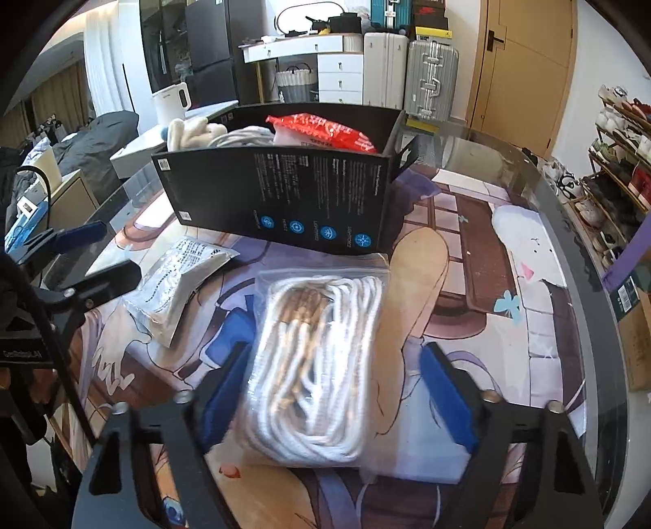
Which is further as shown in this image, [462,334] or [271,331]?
[462,334]

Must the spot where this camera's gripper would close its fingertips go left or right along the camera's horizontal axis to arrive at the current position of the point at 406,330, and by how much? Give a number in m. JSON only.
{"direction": "right", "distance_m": 0.036}

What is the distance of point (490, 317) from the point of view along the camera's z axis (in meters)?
0.135

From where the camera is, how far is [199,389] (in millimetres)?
70

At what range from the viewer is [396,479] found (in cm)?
8.4

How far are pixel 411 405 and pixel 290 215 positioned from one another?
127 mm

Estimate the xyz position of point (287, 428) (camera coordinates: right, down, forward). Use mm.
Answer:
(-19, 55, 81)

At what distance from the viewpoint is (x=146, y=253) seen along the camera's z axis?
0.562 ft

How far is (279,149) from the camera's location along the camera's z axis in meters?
0.114

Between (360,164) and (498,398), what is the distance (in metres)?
0.114

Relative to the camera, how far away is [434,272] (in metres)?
0.157

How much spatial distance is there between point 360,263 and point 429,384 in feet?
0.293

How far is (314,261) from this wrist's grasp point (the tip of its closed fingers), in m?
0.062

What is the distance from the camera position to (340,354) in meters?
0.100

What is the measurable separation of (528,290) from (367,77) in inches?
73.39

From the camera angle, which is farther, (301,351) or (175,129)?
(175,129)

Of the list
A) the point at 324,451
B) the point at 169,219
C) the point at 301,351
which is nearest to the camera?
the point at 324,451

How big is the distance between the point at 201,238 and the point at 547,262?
300 millimetres

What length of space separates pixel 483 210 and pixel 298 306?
198 mm

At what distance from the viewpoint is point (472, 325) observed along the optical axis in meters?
0.133

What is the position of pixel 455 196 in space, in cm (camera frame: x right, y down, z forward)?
(11.6, -8.4, 21.7)

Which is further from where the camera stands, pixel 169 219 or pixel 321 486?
pixel 169 219

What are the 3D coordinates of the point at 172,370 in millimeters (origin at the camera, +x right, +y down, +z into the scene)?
(-94, 51, 113)

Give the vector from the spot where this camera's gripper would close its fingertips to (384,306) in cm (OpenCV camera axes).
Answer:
(2.6, -2.3, 1.2)

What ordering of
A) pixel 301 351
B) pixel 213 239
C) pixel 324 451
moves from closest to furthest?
pixel 324 451, pixel 301 351, pixel 213 239

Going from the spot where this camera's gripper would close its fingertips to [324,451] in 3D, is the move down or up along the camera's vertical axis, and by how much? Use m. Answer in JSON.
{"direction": "down", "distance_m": 0.026}

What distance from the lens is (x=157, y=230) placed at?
19.0 centimetres
